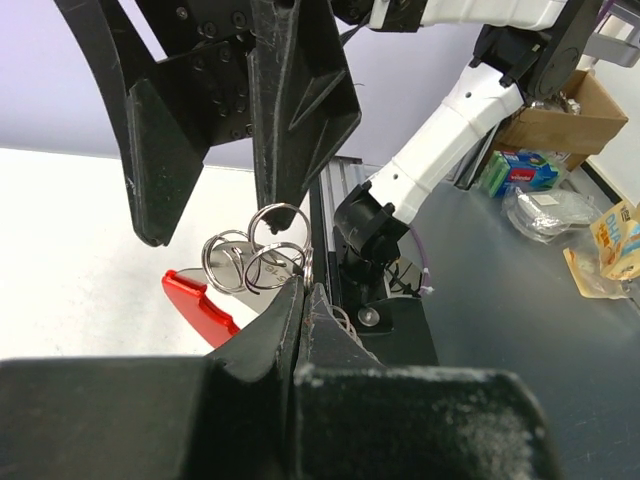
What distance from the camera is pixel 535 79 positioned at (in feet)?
1.252

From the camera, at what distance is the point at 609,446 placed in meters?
0.474

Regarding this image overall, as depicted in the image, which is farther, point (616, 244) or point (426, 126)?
point (616, 244)

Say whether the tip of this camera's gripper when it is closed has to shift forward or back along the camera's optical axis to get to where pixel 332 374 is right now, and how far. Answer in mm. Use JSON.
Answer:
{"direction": "back", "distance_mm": 116}

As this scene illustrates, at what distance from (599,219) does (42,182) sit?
91.8 centimetres

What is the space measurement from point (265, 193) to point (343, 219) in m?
0.369

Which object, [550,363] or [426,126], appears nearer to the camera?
[426,126]

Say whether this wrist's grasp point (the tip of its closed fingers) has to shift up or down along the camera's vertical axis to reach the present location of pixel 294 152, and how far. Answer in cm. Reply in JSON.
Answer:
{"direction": "up", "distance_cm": 5.2}

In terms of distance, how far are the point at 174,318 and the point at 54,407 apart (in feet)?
1.658

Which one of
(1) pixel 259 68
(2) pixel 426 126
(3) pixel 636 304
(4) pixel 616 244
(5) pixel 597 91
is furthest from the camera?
(5) pixel 597 91

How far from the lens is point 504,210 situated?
0.762 metres

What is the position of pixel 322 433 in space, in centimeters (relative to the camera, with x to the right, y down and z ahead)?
(0.0, 1.4, 3.0)

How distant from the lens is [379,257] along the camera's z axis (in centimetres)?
51.2

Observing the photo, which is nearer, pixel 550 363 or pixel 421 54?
pixel 550 363

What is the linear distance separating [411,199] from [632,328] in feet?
1.475

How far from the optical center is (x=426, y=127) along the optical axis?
0.447 m

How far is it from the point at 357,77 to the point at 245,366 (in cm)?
69.4

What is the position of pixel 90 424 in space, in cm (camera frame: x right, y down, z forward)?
(-1.8, 1.4, 3.0)

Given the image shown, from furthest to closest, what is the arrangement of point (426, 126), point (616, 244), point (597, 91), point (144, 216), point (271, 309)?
point (597, 91)
point (616, 244)
point (426, 126)
point (144, 216)
point (271, 309)

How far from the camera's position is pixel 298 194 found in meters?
0.152

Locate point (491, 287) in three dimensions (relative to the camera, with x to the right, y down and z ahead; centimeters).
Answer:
(27.9, 6.9, 62.9)

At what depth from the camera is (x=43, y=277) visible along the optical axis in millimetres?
514

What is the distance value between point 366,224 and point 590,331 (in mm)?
408

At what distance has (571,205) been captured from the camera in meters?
0.718

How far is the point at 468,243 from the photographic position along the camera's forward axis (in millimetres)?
694

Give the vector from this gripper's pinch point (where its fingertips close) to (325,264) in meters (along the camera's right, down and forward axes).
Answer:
(0.017, 0.014, 0.462)

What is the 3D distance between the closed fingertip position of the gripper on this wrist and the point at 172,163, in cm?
9.2
